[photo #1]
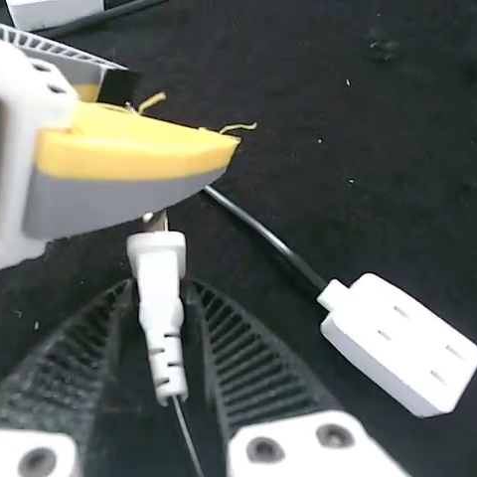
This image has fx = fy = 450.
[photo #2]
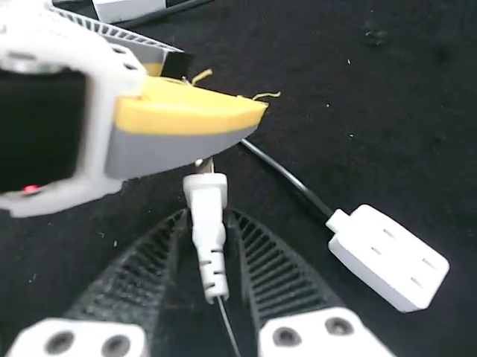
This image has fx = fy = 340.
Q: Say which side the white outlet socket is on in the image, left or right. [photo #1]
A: right
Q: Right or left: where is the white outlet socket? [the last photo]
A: right
